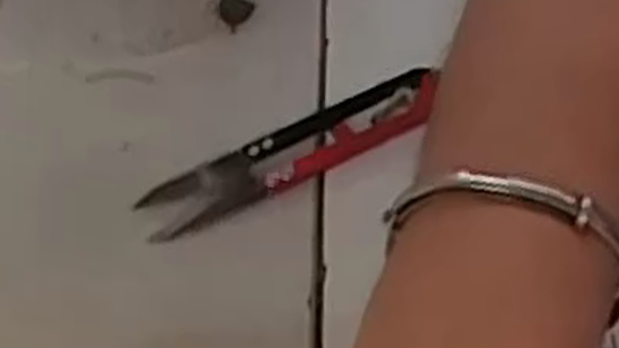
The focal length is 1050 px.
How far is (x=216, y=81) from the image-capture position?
368mm

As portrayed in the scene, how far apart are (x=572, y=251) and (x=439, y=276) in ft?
0.103

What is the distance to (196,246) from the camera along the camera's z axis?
1.048 feet

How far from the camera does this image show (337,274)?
31.4 cm

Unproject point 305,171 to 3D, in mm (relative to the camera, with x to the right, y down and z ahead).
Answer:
(-1, -1, 328)

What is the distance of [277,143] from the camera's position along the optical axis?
0.336 m

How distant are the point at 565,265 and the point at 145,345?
12.4 cm

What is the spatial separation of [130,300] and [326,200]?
0.067 meters

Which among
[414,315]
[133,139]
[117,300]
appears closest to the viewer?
[414,315]

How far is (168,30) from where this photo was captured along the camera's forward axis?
35.9cm

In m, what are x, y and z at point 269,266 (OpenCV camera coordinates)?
(-0.012, 0.028, 0.314)

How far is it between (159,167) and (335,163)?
58mm

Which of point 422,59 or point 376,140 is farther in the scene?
point 422,59

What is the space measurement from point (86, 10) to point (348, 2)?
0.295ft

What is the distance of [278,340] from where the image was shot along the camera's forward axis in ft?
0.986

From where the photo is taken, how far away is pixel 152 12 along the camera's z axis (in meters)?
0.354

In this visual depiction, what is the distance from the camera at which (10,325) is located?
31.5 centimetres

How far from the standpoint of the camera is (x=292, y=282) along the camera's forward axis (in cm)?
31.0

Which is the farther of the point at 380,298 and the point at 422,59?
the point at 422,59

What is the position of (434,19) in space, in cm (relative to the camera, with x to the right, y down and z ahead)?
(4.3, -5.3, 36.1)

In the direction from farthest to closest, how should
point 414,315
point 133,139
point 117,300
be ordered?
point 133,139 > point 117,300 > point 414,315

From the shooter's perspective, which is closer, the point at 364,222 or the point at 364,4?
the point at 364,222

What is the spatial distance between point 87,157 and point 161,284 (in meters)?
0.062
